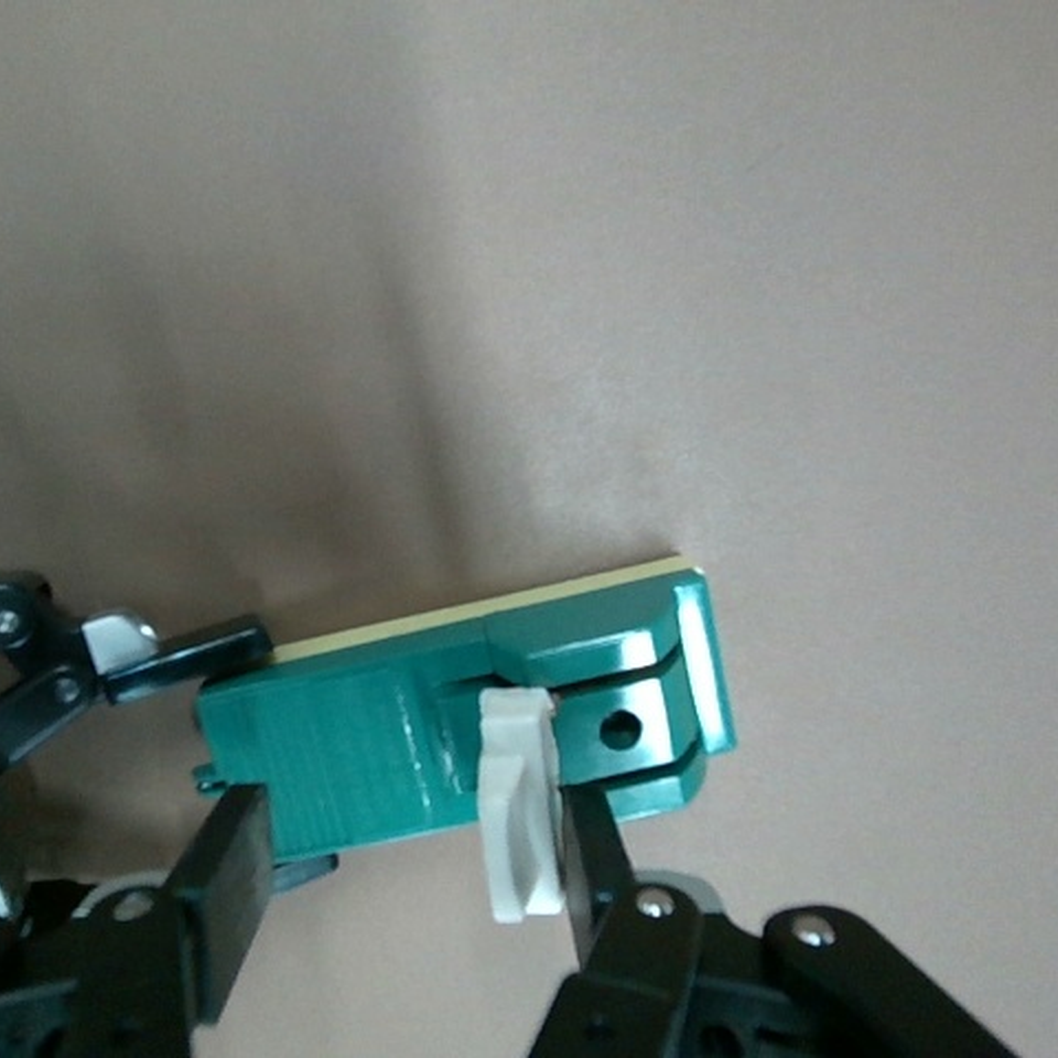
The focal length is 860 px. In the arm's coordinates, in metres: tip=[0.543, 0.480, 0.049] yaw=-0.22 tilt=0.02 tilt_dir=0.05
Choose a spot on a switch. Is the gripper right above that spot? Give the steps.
Switch: pixel (351, 741)
Where the gripper would land: (412, 785)
Offset right in the picture ≈ -0.014 m
Offset up in the picture ≈ 0.010 m
Picture right, in the arm's axes = (cos(yaw), sin(yaw)) = (cos(-0.22), sin(-0.22)) = (0.976, -0.218)
Picture up, in the arm's axes = (-sin(yaw), cos(yaw)) = (0.218, 0.976)
Move = offset right * picture right + offset up * picture up = -0.014 * (0.976, -0.218) + 0.010 * (0.218, 0.976) = (-0.011, 0.013) m
Target = tip + move = (0.543, 0.480) + (-0.011, 0.013) = (0.532, 0.493) m
Length of the move = sqrt((-0.011)^2 + 0.013^2) = 0.017 m
Lined up (within 0.02 m)? 0.017 < 0.02, so yes
